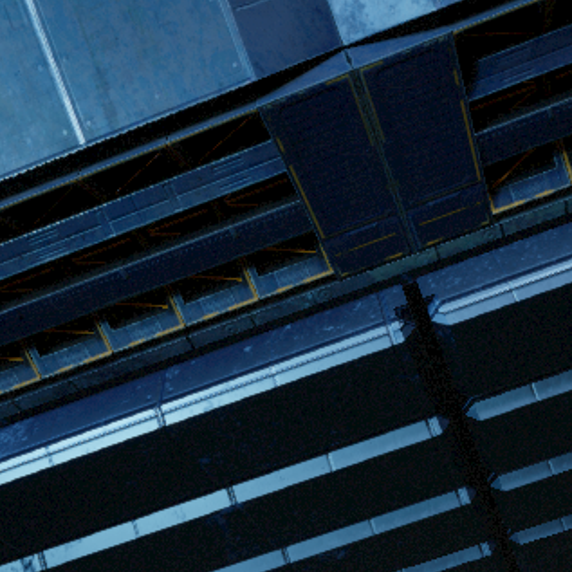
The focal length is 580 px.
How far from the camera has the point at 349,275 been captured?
357cm

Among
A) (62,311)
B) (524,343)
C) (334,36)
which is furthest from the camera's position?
(62,311)

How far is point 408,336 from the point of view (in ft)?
11.0

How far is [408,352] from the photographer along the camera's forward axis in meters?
3.39

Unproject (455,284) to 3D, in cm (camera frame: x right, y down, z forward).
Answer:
(104, -1, 339)

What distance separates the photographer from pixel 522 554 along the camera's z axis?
4.93m

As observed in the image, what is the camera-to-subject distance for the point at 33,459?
3.86 meters

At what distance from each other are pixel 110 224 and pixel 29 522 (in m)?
2.20

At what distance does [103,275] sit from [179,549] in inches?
88.7

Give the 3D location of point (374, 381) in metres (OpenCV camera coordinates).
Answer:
(0.57, 0.60, 3.52)

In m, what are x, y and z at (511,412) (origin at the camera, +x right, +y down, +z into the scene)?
(1.56, 0.87, 3.75)

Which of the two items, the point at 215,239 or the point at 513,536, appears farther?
the point at 513,536

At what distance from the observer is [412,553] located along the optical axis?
474 cm

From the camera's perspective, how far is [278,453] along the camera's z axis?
388cm

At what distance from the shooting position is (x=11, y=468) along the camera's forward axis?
3892mm

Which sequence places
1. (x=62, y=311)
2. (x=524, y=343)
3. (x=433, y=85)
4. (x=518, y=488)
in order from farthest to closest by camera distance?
(x=518, y=488) → (x=62, y=311) → (x=524, y=343) → (x=433, y=85)

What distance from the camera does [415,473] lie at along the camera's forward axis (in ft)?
13.4

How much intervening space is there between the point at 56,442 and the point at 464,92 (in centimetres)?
318

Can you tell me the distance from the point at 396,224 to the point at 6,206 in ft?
6.77

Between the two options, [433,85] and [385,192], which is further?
[385,192]

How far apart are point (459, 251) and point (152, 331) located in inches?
78.1

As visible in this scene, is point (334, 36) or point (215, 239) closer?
point (334, 36)

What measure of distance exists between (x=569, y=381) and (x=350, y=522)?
211 cm
